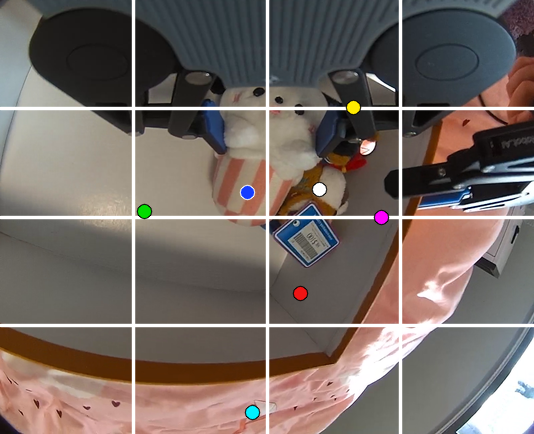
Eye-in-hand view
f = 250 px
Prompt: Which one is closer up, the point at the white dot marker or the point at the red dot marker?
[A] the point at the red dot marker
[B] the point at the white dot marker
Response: [B] the point at the white dot marker

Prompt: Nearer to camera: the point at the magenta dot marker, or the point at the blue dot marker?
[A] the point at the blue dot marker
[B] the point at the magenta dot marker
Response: [A] the point at the blue dot marker

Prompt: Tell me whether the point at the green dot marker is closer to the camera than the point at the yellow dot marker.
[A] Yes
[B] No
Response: [B] No

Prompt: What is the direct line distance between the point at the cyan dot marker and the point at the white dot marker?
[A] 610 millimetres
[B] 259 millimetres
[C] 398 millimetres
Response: [C] 398 millimetres

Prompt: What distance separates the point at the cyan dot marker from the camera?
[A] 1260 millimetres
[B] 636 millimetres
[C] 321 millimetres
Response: [C] 321 millimetres

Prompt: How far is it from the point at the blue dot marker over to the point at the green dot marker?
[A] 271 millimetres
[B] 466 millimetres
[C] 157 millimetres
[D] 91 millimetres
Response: [D] 91 millimetres

